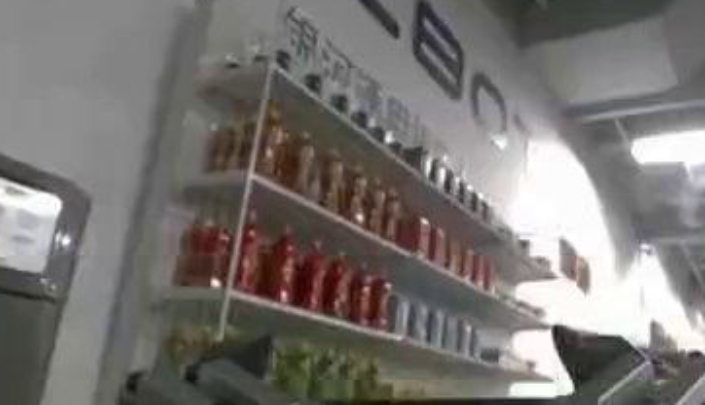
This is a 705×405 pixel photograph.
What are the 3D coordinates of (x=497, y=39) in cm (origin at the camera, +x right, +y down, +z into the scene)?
(100.7, -112.2, 439.1)

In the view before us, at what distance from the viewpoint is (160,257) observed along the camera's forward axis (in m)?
1.868

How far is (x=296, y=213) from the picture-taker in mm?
1931

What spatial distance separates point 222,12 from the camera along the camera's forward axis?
6.699ft

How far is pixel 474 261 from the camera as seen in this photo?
10.219ft

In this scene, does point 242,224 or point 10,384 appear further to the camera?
point 242,224

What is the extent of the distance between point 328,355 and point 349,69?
1.299 meters

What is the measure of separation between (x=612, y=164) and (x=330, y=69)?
4.960 metres

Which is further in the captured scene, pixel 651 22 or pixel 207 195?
pixel 651 22

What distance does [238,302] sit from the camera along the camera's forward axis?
5.590 ft

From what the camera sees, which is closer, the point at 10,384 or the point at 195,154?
the point at 10,384

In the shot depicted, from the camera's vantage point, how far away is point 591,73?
16.290ft

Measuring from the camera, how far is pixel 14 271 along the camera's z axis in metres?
0.676

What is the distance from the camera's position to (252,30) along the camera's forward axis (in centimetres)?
212.9

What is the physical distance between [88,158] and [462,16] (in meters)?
2.743

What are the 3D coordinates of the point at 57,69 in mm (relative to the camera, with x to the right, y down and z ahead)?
(-763, -346, 1703)

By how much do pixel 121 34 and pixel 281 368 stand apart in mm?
1077
